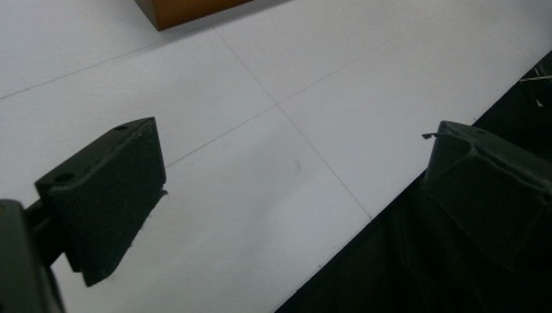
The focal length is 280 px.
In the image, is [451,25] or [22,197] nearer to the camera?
[22,197]

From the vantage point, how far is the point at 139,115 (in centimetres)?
18.7

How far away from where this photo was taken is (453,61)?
0.930 ft

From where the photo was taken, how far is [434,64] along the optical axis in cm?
27.5

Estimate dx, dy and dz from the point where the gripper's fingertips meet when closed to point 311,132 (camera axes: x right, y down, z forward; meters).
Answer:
(0.022, -0.014, 0.104)

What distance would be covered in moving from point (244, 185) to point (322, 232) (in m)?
0.059

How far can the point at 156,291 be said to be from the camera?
0.489 feet

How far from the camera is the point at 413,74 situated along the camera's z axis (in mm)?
262

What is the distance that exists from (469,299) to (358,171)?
0.353 ft

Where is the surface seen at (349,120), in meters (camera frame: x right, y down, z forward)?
(0.058, -0.029, 0.225)

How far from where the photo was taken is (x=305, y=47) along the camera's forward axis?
246mm

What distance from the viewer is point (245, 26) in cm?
24.1

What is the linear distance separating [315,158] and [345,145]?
0.028 meters

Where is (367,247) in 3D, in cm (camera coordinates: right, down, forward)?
(6.0, 5.9, 18.4)

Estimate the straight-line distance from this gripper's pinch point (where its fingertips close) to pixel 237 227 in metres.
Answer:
0.085

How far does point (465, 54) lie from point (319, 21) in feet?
0.529

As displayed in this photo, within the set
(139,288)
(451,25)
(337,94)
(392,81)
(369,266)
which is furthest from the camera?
(451,25)

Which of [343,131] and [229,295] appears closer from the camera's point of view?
[229,295]

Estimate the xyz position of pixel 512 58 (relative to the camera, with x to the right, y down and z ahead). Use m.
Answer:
(0.261, -0.109, 0.310)

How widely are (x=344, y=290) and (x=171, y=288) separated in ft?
0.328

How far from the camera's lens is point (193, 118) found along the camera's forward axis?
0.641ft

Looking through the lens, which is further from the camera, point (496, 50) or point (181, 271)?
point (496, 50)

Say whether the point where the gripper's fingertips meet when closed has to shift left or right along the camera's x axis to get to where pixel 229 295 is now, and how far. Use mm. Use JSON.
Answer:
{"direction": "left", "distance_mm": 30}

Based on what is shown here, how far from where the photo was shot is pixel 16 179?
0.511 ft

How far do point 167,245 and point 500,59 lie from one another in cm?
37.3

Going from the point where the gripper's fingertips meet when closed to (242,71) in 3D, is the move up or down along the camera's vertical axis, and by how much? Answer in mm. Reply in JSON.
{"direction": "up", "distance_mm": 62}

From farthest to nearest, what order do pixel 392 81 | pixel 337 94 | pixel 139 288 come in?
pixel 392 81 > pixel 337 94 > pixel 139 288
